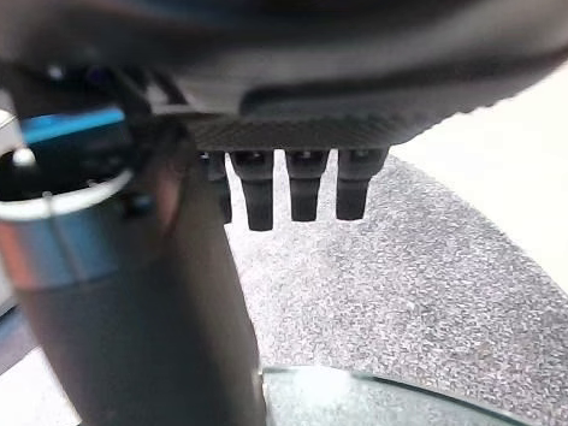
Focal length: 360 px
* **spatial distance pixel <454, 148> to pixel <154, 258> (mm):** 668
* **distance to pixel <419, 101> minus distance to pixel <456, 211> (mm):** -475
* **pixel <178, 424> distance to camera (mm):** 58
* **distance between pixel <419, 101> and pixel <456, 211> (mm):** 527
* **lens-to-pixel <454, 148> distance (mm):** 634
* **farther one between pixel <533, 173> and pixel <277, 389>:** pixel <533, 173>
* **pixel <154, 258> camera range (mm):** 51
